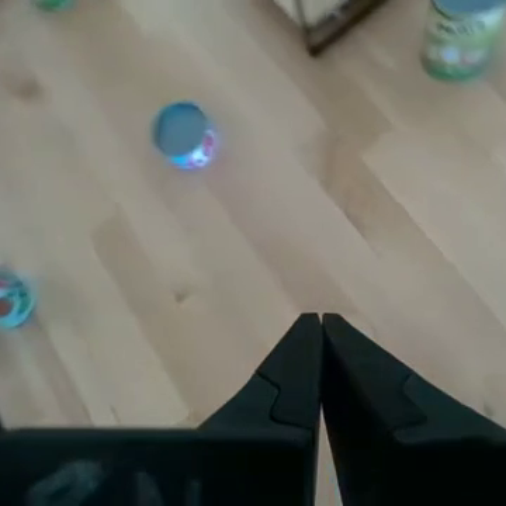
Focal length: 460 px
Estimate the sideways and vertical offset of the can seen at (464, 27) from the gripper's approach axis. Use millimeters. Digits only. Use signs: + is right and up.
(142, 97)
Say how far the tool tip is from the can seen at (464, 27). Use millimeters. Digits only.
362
